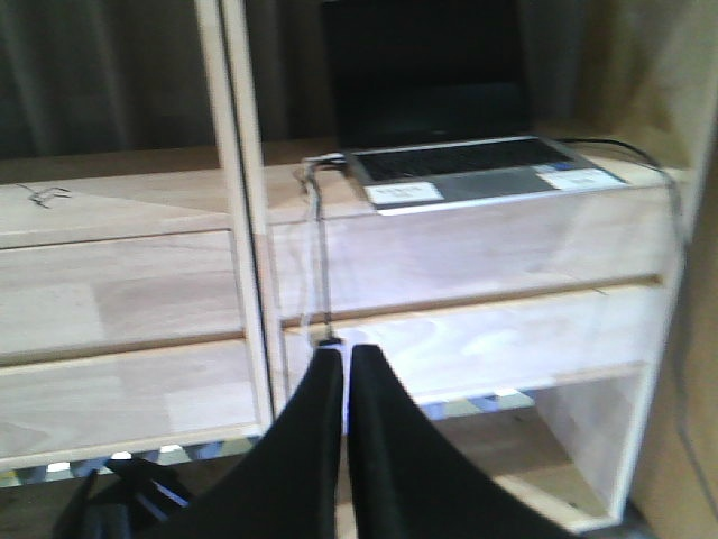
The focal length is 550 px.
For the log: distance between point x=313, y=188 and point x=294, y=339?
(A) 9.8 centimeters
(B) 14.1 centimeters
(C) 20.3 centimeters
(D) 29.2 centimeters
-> (C)
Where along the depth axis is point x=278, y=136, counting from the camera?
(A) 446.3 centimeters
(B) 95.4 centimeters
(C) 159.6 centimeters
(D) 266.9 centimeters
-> (B)
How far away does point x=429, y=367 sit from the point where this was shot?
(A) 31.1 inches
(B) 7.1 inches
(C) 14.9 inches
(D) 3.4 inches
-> (A)
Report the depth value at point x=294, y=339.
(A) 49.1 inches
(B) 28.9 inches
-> (B)
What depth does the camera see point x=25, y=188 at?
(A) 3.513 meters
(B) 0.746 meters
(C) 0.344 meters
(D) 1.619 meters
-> (B)
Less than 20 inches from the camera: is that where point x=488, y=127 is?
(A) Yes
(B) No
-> (B)
